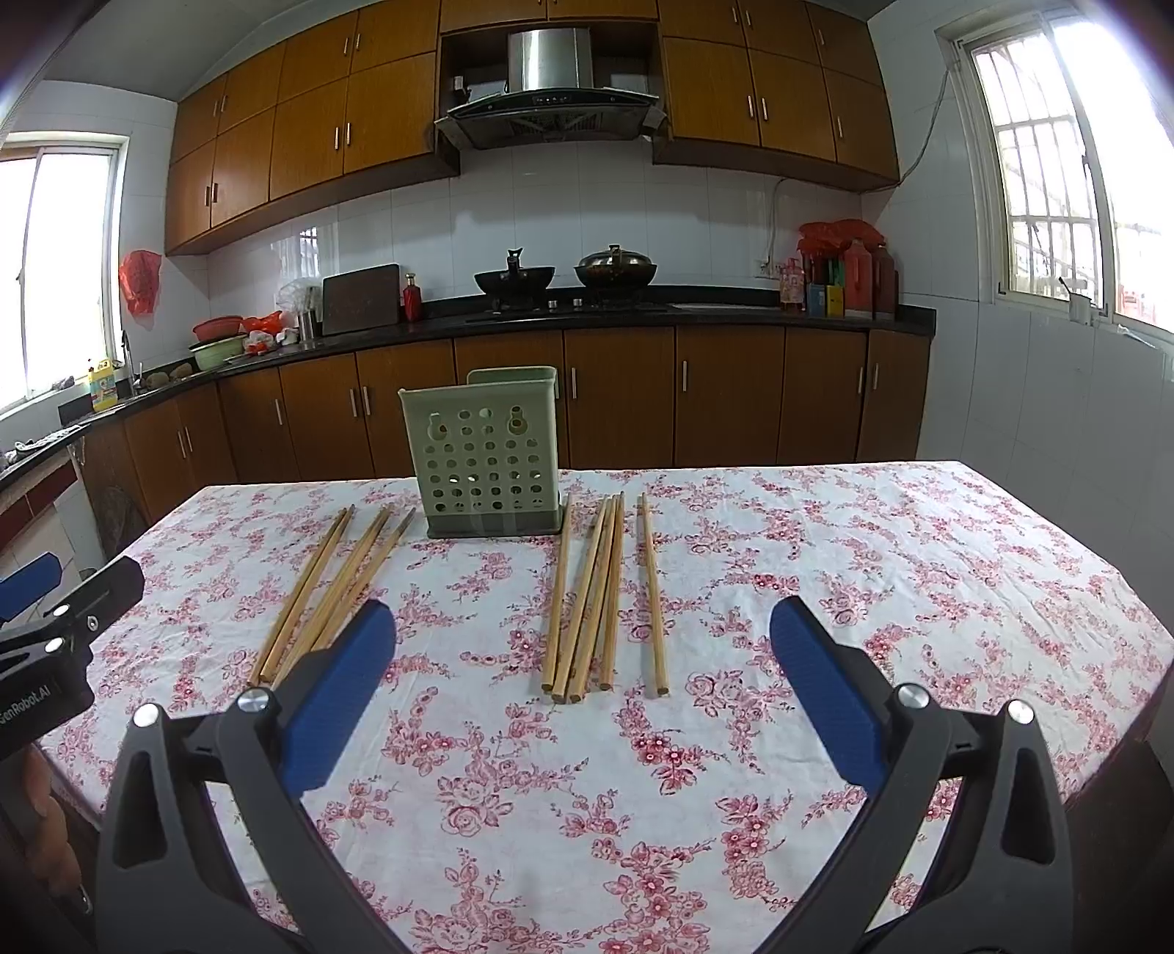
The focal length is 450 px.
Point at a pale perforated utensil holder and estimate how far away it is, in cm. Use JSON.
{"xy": [483, 439], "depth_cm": 37.1}
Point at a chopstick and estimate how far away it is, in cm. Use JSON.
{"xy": [552, 634], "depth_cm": 28.0}
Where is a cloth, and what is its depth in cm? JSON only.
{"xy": [491, 816], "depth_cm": 16.4}
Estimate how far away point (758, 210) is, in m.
1.753
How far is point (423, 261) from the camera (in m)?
1.825
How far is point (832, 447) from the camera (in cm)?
161.3
